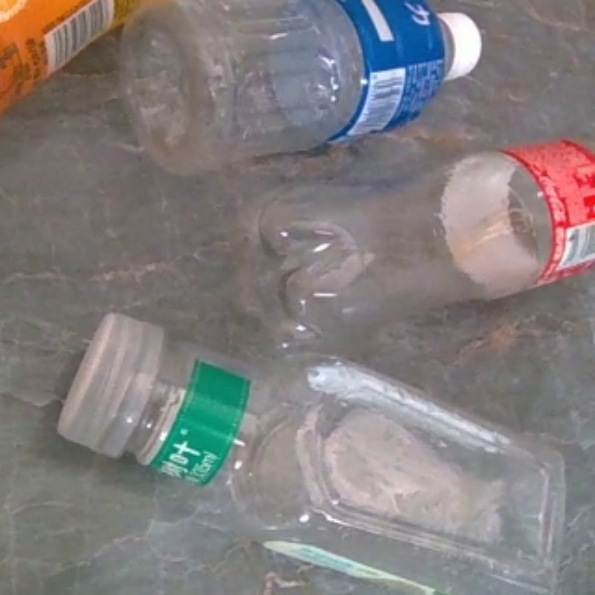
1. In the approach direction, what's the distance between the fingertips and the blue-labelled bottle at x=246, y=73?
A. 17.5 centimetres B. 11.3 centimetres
A
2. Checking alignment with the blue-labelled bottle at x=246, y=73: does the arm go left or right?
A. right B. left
B
